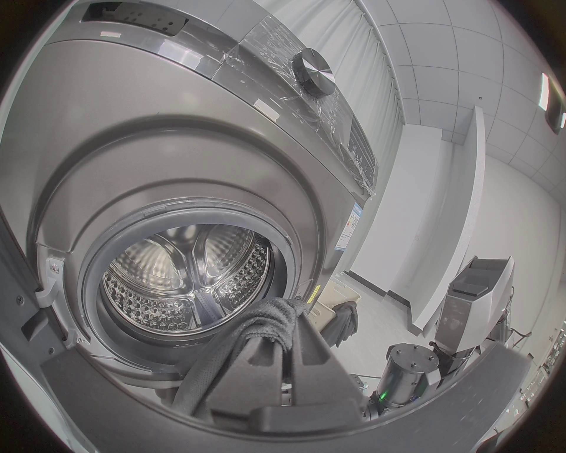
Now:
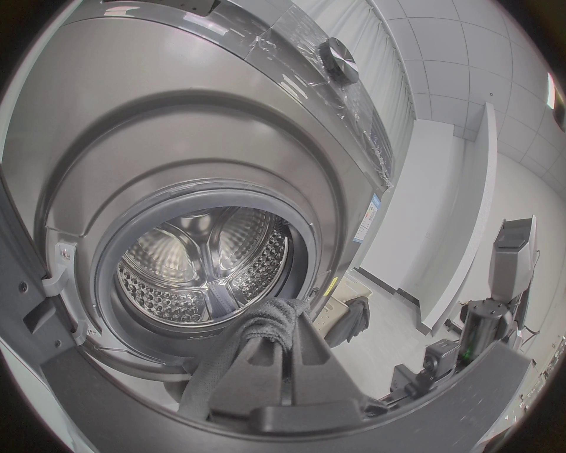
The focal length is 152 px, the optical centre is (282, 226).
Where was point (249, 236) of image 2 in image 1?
[235, 243]
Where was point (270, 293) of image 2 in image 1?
[254, 300]
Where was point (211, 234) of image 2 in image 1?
[197, 242]
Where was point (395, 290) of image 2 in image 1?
[386, 292]
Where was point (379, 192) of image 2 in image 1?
[361, 200]
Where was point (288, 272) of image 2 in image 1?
[270, 280]
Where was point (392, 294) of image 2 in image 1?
[383, 296]
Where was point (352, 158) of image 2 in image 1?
[329, 170]
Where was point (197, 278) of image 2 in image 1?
[184, 286]
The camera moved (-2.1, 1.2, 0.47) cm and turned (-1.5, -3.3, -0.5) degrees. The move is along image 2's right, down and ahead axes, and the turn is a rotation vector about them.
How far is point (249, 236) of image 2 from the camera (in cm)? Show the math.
In image 1: (235, 243)
Lens distortion: small
Corrected for the turn = (235, 243) rotated by (1.5, 3.3, 0.5) degrees = (244, 238)
Parallax in x = 244 − 249 = -5 px, too small to triangulate
Depth ≈ 53.2 cm
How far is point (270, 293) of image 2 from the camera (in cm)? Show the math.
In image 1: (254, 300)
Lens distortion: too large to triangulate
Depth ≈ 34.2 cm
